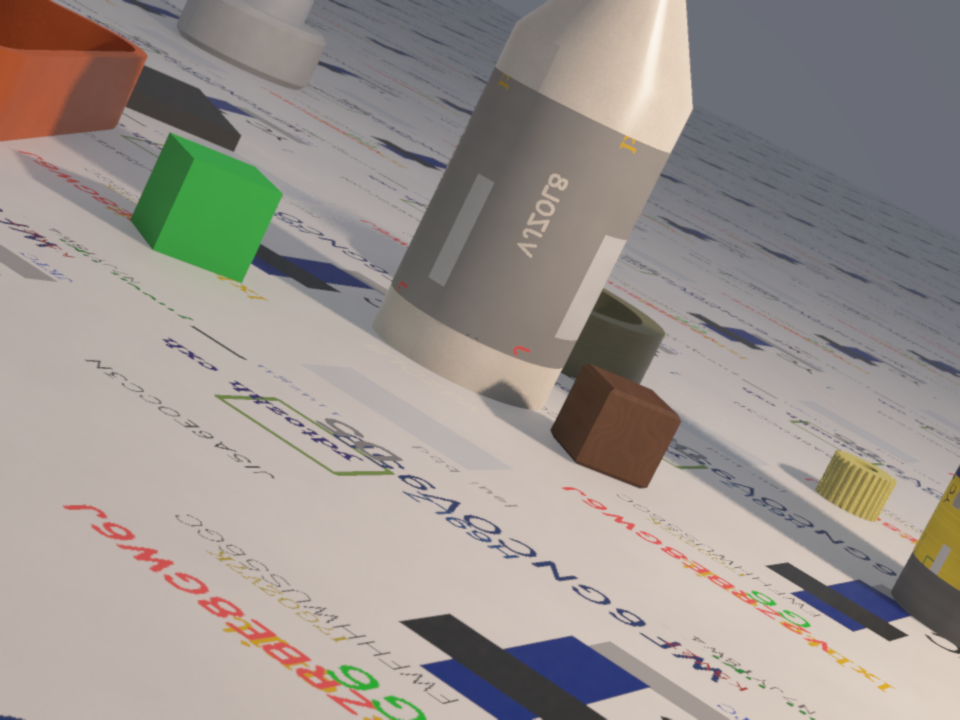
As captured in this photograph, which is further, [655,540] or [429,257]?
[429,257]

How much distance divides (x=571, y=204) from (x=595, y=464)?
8.1 cm

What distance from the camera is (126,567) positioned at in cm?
36.1

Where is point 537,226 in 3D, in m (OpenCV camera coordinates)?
(0.018, -0.041, 0.628)

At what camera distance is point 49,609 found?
32.8 centimetres

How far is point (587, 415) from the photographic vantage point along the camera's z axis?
612 millimetres

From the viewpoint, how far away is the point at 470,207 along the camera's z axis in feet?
2.08

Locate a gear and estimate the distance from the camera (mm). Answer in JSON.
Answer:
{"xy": [856, 485], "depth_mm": 744}

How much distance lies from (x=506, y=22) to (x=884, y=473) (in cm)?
383.2

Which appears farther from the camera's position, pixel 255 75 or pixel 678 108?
pixel 255 75

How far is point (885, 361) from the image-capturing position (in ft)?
4.37

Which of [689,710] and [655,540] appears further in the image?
[655,540]

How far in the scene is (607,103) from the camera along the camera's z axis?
0.62m

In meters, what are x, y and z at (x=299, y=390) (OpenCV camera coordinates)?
(-0.047, 0.008, 0.538)

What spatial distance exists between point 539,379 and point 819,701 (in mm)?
188

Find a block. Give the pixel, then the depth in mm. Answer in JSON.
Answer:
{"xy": [615, 426], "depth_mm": 608}

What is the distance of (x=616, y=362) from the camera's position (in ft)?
2.46

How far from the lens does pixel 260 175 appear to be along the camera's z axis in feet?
2.10

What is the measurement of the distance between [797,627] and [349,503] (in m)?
0.15
